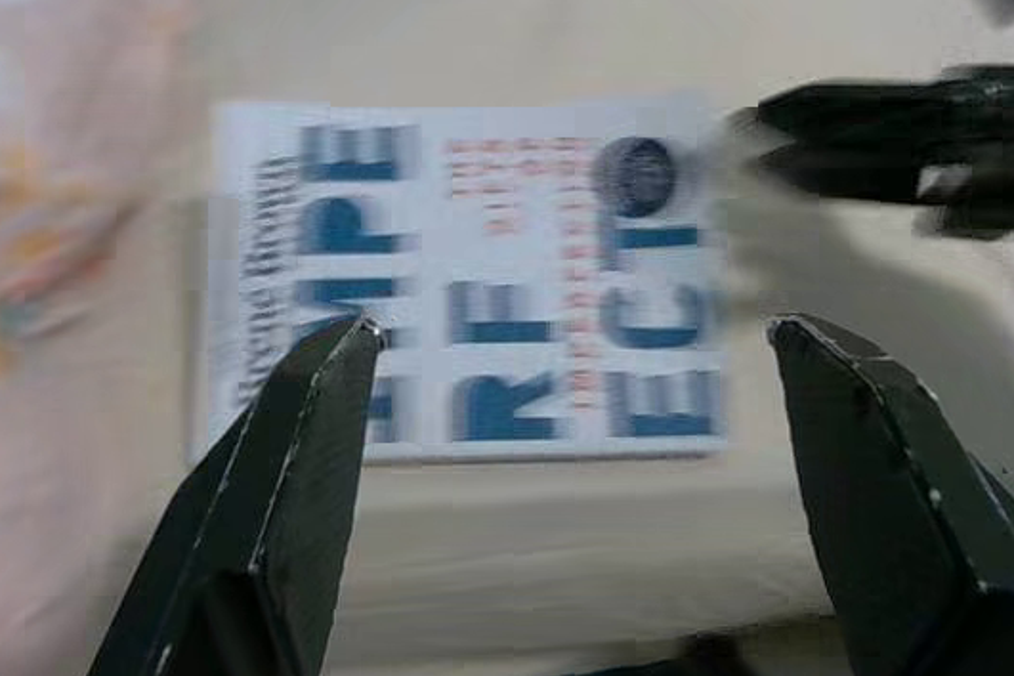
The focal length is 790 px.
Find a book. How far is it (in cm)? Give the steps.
Pixel: (478, 270)
Edge pixels: (208, 285), (718, 276)
Size in the image = √((718 − 208)² + (285 − 276)²) = 510 px
Physical size ≈ 20.3 cm
Depth = focal length × physical size ÷ size in the image = 790 × 20.3 ÷ 510 = 31.4 cm
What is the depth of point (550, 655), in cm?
34.5
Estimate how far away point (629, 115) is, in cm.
34.0
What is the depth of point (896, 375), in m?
0.09
